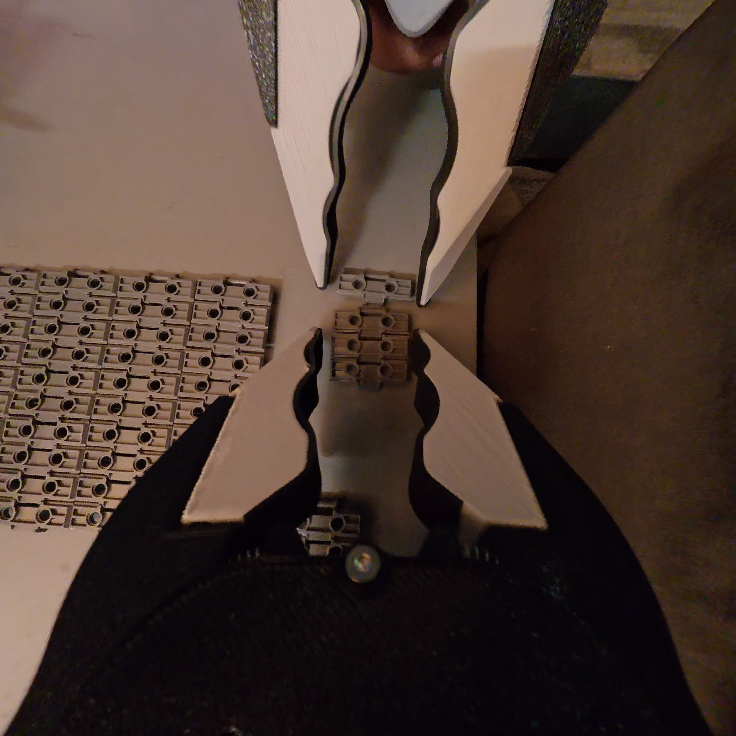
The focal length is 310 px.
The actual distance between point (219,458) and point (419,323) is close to 0.11 metres.
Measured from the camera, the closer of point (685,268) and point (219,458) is point (219,458).
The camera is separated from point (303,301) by 0.16 metres.
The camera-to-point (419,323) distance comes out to 0.16 metres.
